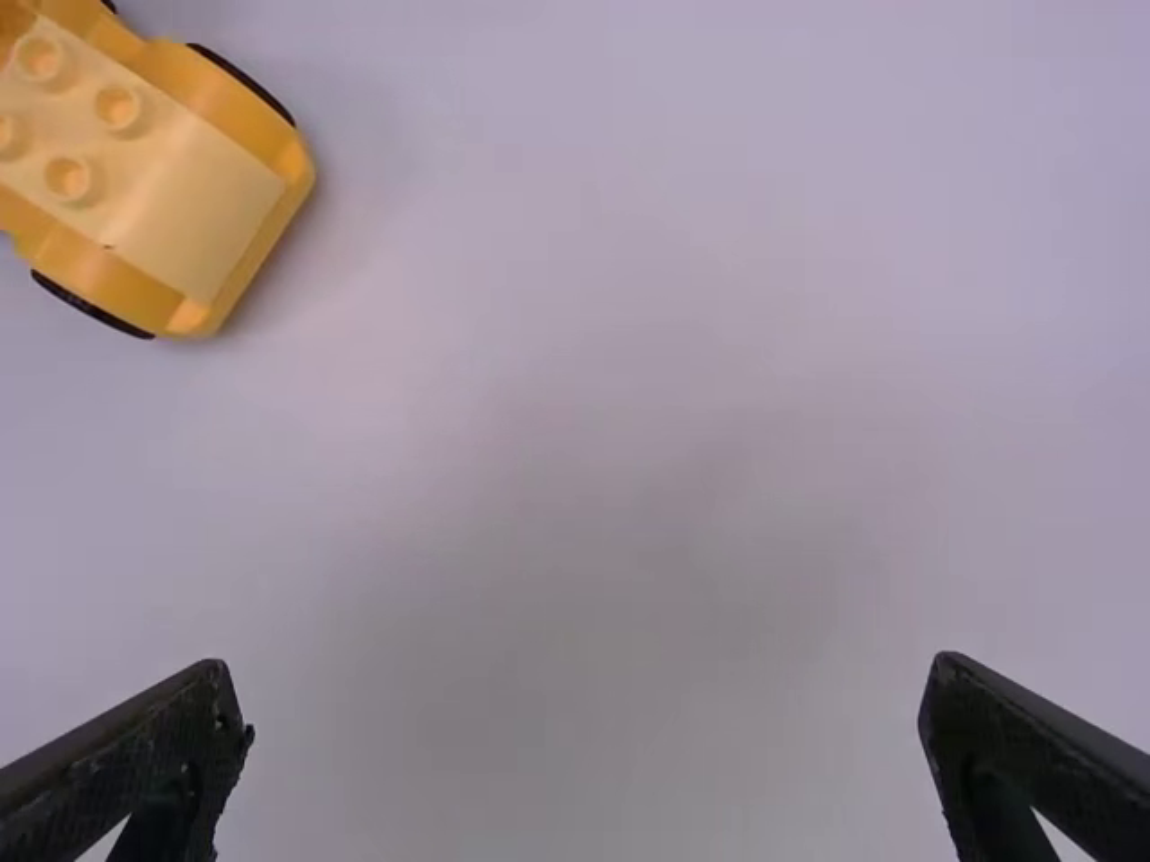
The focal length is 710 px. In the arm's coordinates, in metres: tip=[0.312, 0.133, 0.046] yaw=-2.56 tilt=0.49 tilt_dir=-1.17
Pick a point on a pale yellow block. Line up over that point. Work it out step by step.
Pale yellow block: pixel (101, 151)
Where the gripper would land: (552, 587)
Gap right in the image ≈ -0.087 m
Gap up in the image ≈ 0.091 m
Image right, in the arm's axes = (cos(yaw), sin(yaw)) = (cos(-2.56), sin(-2.56)) = (-0.836, -0.549)
Image up, in the arm's axes = (-sin(yaw), cos(yaw)) = (0.549, -0.836)
Move = gap right × image right + gap up × image up = -0.087 × (-0.836, -0.549) + 0.091 × (0.549, -0.836) = (0.123, -0.028) m
Goal = tip + move = (0.312, 0.133) + (0.123, -0.028) = (0.435, 0.105) m
Distance to move = √(0.123² + (-0.028)²) = 0.126 m
Already lined up (within 0.02 m)? 0.126 ≥ 0.02, so no
